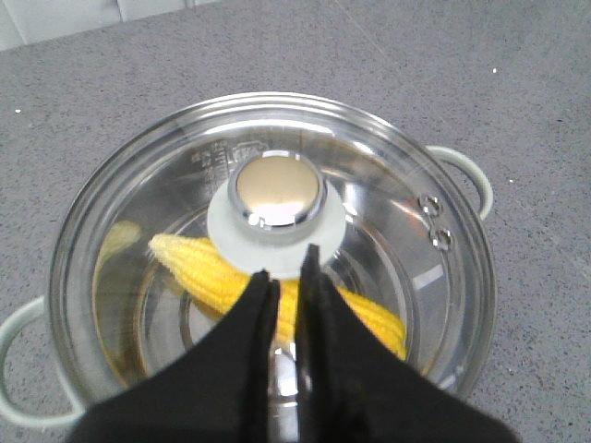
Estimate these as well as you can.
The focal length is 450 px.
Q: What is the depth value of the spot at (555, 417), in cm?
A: Its depth is about 33.8 cm.
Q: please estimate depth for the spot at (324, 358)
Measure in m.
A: The camera is 0.085 m from the spot at (324, 358).
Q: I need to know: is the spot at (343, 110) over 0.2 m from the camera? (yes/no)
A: yes
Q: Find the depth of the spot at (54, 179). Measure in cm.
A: The depth is 44.2 cm.
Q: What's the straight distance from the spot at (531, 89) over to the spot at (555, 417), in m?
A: About 0.377 m, straight-line.
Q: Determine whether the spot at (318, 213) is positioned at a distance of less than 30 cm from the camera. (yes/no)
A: yes
